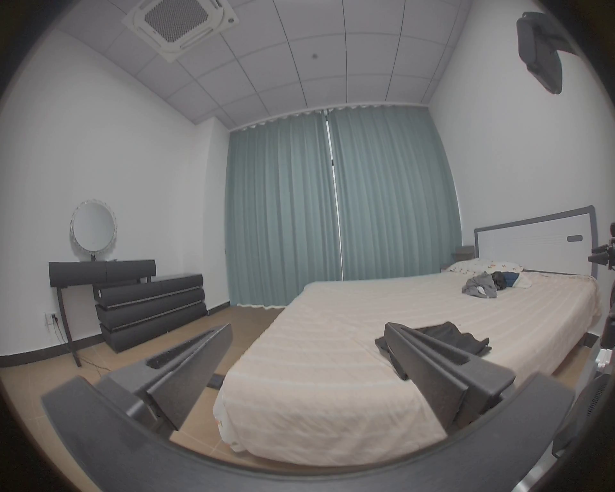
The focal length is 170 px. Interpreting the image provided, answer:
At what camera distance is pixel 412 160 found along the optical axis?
6.110 ft

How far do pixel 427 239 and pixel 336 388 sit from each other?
214.7 cm

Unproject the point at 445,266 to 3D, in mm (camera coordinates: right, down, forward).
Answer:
(1790, 271, 1741)

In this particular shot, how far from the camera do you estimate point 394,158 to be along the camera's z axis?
1913mm

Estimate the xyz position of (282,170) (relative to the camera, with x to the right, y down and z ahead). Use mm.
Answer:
(-339, -1064, 2206)

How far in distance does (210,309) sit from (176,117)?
9.222 feet

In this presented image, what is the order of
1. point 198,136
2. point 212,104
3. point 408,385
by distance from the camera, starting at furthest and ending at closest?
1. point 198,136
2. point 212,104
3. point 408,385

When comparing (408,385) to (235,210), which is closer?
(408,385)

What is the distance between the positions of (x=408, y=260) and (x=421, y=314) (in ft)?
4.666

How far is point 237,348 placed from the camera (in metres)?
1.162

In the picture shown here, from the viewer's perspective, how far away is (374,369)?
356 millimetres

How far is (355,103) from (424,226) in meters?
2.070

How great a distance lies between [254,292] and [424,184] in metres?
2.741

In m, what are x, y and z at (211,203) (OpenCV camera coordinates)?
(-1.307, -0.590, 2.076)

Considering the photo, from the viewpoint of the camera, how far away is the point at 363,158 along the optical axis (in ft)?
6.540

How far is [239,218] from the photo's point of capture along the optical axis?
2307 millimetres

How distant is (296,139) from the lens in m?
2.184

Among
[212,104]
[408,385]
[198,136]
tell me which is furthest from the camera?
[198,136]

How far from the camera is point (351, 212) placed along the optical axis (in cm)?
201.2

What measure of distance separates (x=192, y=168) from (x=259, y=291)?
2024mm

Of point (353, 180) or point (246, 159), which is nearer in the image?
point (353, 180)

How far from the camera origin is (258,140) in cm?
230.7

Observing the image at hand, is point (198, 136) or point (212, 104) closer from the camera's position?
point (212, 104)
